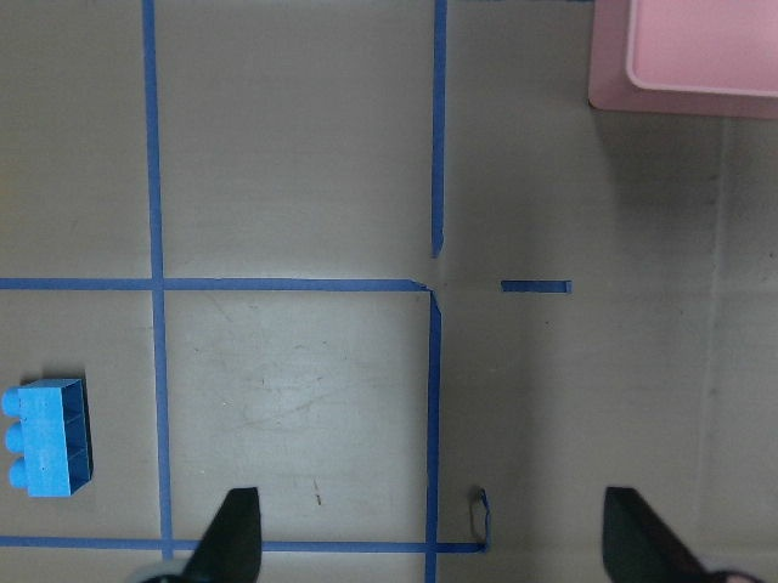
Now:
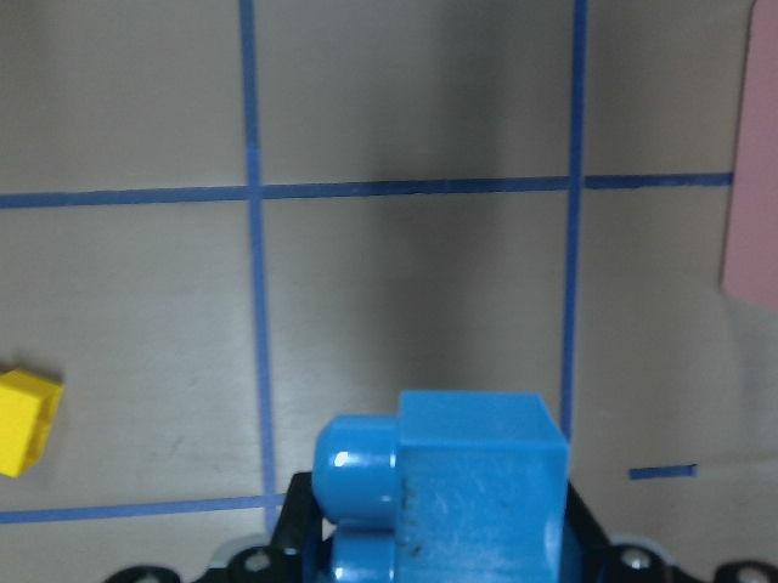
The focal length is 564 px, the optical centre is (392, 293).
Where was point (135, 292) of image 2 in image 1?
[44, 79]
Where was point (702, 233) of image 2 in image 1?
[569, 46]
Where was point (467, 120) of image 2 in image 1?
out of view
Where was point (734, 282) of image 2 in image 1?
[594, 86]
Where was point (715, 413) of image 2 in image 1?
[587, 230]
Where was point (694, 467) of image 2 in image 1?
[567, 285]
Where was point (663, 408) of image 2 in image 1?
[533, 222]
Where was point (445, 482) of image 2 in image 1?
out of view
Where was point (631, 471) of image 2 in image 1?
[502, 285]
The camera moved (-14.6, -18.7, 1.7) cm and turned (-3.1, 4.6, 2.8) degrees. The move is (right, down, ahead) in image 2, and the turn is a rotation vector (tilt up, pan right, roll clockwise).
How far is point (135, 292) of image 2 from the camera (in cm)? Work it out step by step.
Match in image 1: (44, 79)
Lens distortion: small
With the camera's turn undone = (44, 79) rotated by (3.1, -4.6, -2.8) degrees = (-43, 50)
Parallax in y = 50 − 292 = -242 px
Pixels from centre = 50 − 293 = -243 px
Depth = (focal length × move down − pixels from centre × move ahead) / parallax = (564 × (-18.7) − (-243) × 1.7) / (-242) = (-10546.8 − (-413.1)) / (-242) = -10133.7 / (-242) = 41.9 cm
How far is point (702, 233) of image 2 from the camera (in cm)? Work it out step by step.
Match in image 1: (569, 46)
Lens distortion: small
With the camera's turn undone = (569, 46) rotated by (3.1, -4.6, -2.8) degrees = (511, 7)
Parallax in y = 7 − 233 = -226 px
Pixels from centre = 7 − 293 = -286 px
Depth = (focal length × move down − pixels from centre × move ahead) / parallax = (564 × (-18.7) − (-286) × 1.7) / (-226) = (-10546.8 − (-486.2)) / (-226) = -10060.6 / (-226) = 44.5 cm
